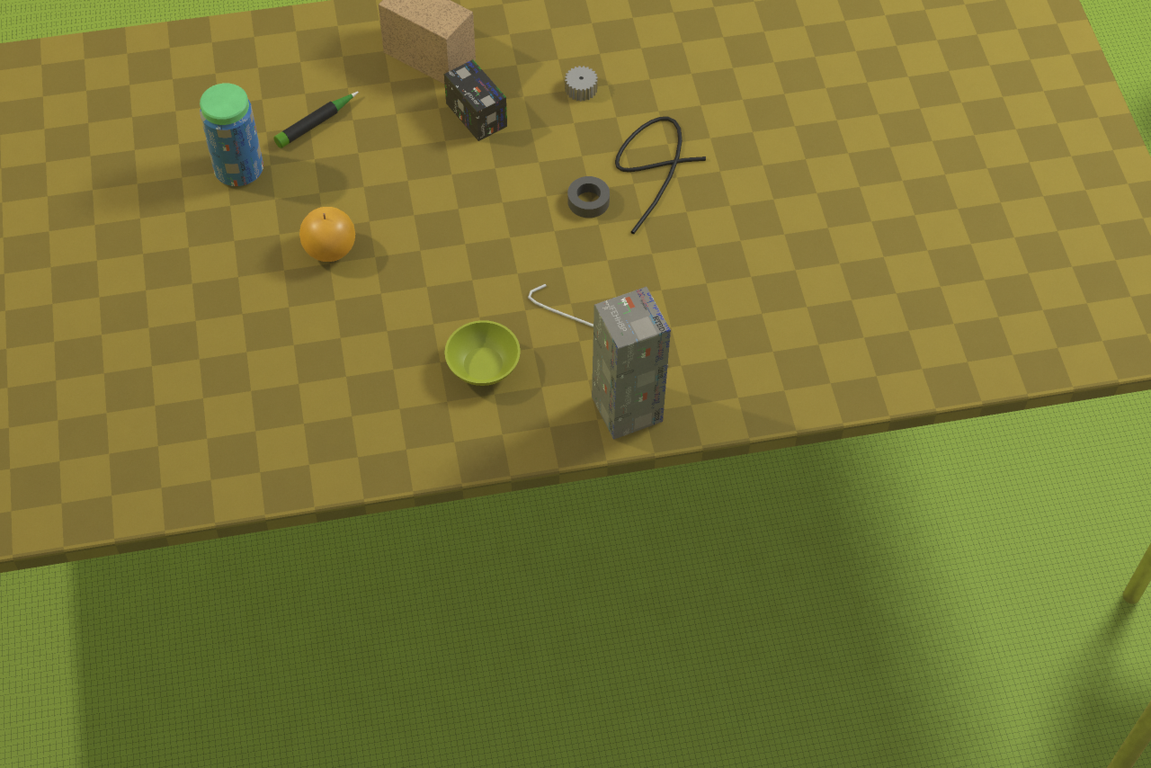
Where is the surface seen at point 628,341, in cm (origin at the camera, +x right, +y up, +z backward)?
(6.0, 4.9, -217.1)

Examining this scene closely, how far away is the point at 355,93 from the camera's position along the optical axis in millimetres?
2624

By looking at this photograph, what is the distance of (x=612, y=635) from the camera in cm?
299.7

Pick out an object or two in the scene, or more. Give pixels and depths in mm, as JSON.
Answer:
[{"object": "marker", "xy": [311, 120], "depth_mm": 2588}, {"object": "bowl", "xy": [482, 352], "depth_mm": 2398}]

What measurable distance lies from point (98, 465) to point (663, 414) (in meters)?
0.69

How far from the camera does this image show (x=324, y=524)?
10.175 feet

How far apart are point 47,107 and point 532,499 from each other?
1014 millimetres

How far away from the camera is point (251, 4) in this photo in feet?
12.25

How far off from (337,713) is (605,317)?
1.02m

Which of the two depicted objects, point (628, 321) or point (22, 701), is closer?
point (628, 321)

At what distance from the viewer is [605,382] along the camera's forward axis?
2274 millimetres

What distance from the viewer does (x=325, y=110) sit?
259.8cm

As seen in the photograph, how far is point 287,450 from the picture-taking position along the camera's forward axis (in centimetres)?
232.4

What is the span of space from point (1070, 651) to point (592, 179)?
3.697ft

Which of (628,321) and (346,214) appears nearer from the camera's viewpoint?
(628,321)

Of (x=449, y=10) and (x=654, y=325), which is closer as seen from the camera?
(x=654, y=325)

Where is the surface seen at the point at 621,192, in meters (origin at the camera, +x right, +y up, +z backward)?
(0.062, 0.259, -2.546)

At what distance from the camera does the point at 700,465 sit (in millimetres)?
3167
